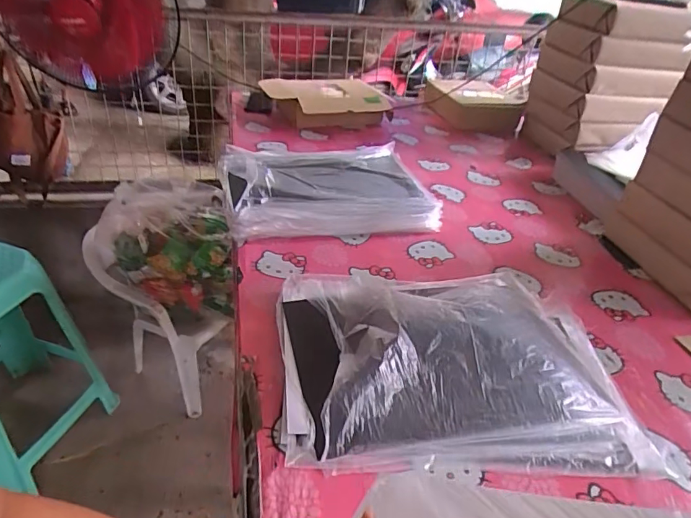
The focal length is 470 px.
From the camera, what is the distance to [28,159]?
1.364m

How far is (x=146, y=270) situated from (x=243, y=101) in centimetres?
64.6

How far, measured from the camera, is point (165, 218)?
1288mm

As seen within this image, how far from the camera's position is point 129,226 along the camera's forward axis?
1232 mm

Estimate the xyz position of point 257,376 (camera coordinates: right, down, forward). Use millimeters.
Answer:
(-112, 149, 597)

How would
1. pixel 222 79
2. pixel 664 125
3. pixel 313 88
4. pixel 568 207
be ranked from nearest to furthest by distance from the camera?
pixel 664 125 < pixel 568 207 < pixel 313 88 < pixel 222 79

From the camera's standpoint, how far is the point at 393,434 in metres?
0.503

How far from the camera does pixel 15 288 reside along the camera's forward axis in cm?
109.6

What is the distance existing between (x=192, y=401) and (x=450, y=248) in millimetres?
1025

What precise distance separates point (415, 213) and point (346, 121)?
52.1 cm

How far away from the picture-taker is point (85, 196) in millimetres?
1617

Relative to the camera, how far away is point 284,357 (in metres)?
0.601

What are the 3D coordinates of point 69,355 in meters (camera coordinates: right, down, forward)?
(-0.883, 0.309, 1.489)

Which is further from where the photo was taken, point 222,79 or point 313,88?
point 222,79

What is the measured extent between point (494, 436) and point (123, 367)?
1.497m

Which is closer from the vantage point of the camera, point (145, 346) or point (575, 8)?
point (575, 8)

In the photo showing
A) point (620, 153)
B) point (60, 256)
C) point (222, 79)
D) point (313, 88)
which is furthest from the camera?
point (60, 256)

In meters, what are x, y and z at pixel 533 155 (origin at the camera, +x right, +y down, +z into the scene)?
(0.504, -0.277, 1.290)

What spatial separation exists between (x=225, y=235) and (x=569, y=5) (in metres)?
1.017

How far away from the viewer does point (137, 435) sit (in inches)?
58.05

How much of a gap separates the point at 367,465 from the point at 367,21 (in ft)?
4.751

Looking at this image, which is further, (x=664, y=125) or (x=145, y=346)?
(x=145, y=346)

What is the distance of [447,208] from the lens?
38.82 inches
